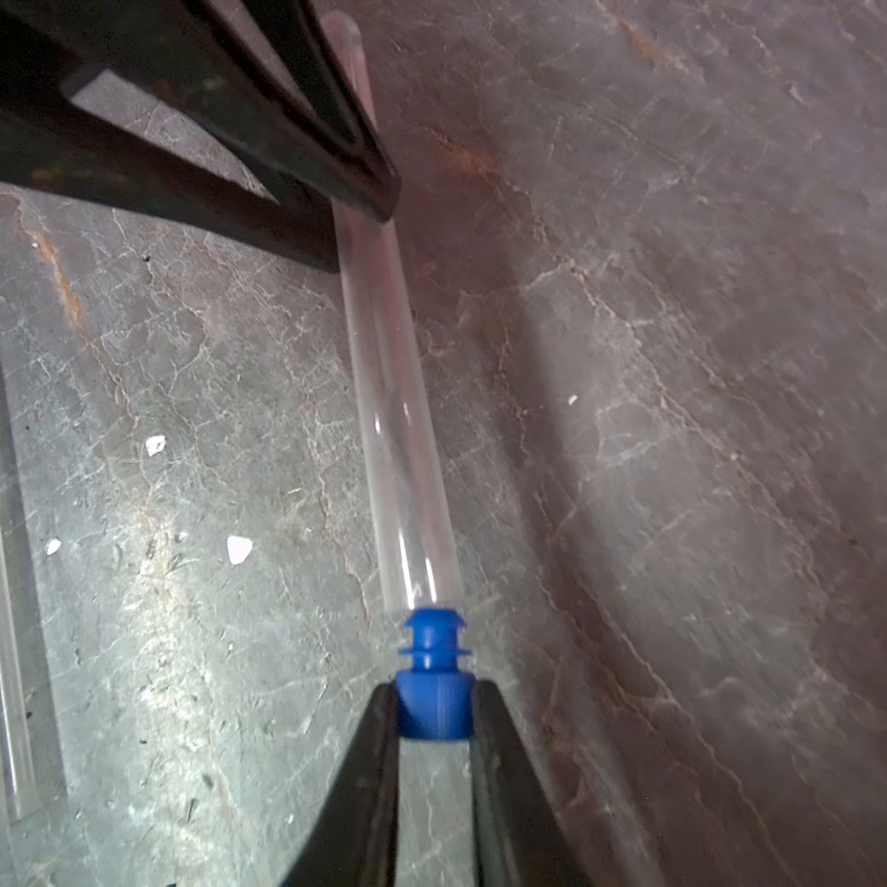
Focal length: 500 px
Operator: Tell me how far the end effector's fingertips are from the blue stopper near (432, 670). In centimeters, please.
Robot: 1.3 cm
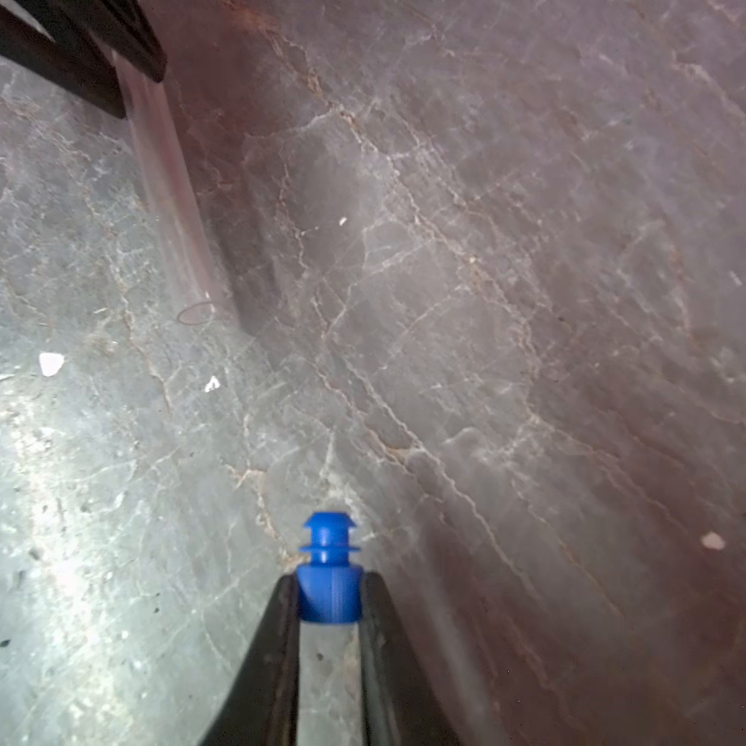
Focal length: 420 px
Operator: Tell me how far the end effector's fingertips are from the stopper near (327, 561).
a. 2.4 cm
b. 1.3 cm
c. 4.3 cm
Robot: b. 1.3 cm
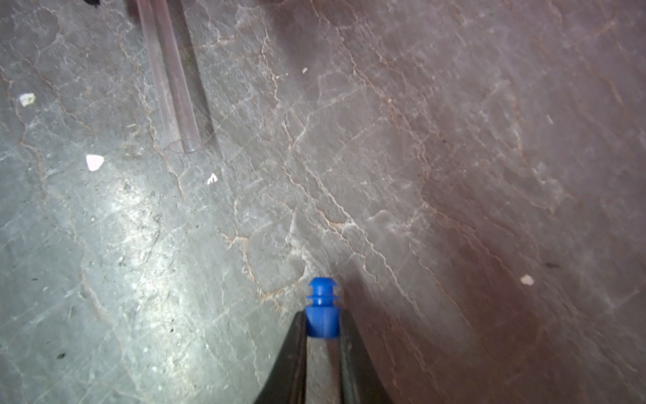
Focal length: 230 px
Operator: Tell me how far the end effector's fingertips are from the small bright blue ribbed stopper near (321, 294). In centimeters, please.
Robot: 1.5 cm
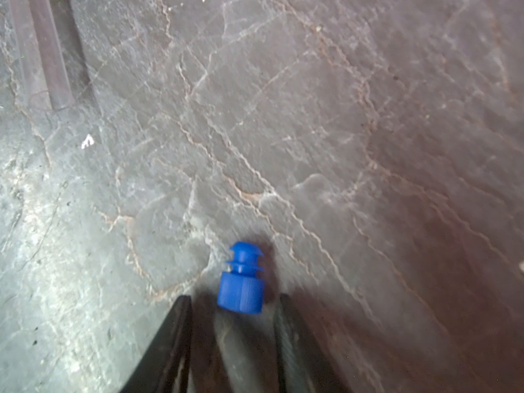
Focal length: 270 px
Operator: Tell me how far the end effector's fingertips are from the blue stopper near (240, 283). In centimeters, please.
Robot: 1.6 cm
